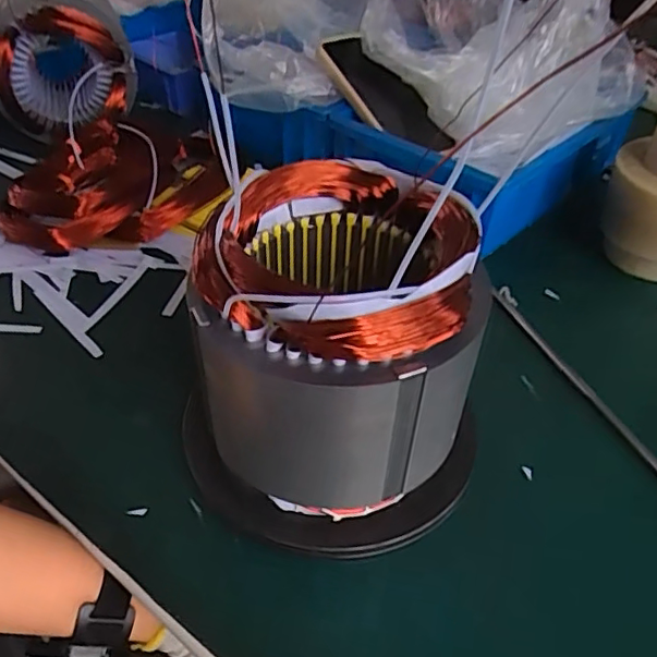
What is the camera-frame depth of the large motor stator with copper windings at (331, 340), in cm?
36.4
